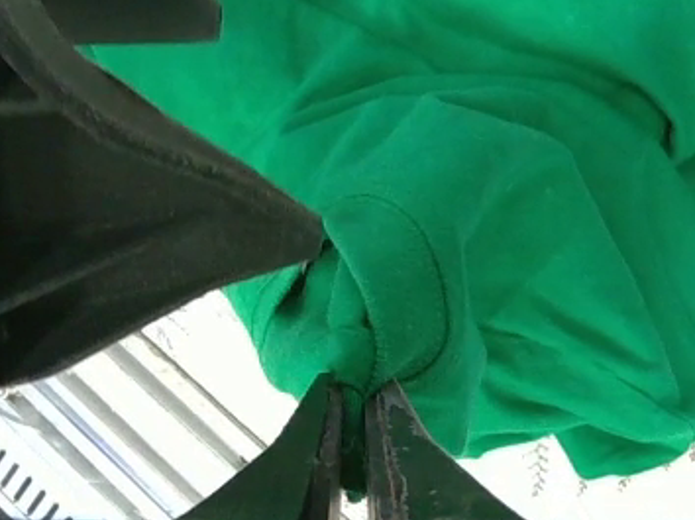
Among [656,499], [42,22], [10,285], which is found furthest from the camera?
[656,499]

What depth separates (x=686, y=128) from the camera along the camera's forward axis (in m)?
0.303

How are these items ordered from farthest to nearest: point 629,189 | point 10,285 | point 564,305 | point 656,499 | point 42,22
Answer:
point 656,499
point 629,189
point 564,305
point 10,285
point 42,22

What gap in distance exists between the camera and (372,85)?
34.1 centimetres

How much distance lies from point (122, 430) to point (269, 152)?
0.168m

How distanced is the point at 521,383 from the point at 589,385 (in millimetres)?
30

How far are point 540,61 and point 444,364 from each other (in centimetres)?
20.2

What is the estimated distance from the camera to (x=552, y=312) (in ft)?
0.839

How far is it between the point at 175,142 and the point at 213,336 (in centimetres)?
25.6

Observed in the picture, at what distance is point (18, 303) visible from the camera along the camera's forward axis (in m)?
0.140

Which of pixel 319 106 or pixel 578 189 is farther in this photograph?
pixel 319 106

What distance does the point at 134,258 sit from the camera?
15.7cm

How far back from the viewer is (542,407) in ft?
0.889

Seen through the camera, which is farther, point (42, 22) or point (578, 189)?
point (578, 189)

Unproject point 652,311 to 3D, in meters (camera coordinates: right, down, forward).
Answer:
(0.116, 0.019, 0.288)

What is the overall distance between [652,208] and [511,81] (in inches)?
3.09

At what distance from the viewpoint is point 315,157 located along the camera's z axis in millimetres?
338

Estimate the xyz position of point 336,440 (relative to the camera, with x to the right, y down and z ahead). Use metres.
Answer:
(-0.001, 0.025, 0.107)

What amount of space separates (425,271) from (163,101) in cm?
23.9

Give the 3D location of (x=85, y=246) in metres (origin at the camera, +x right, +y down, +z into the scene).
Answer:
(-0.050, -0.003, 0.148)

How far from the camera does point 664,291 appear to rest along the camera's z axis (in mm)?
292

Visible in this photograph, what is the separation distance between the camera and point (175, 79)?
36.5 cm

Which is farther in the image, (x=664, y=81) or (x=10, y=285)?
(x=664, y=81)
